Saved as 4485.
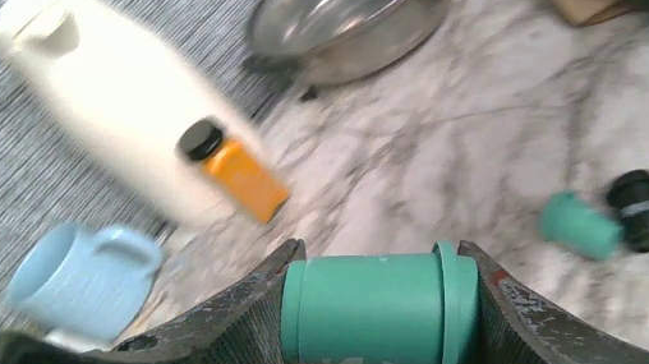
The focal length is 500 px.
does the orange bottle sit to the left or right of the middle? left
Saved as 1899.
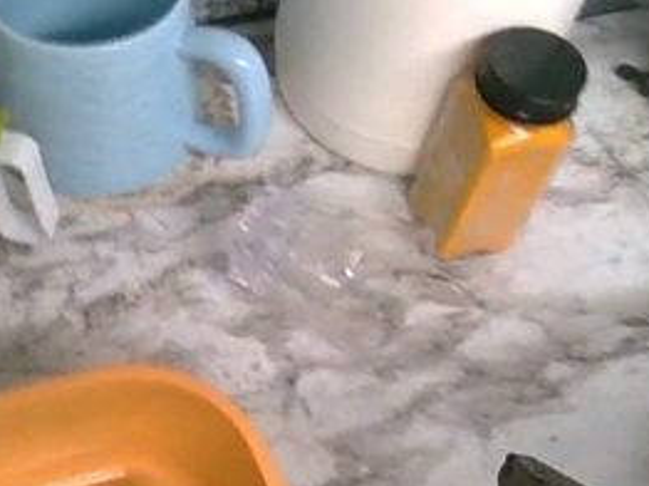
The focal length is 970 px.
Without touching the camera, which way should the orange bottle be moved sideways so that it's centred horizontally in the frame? left
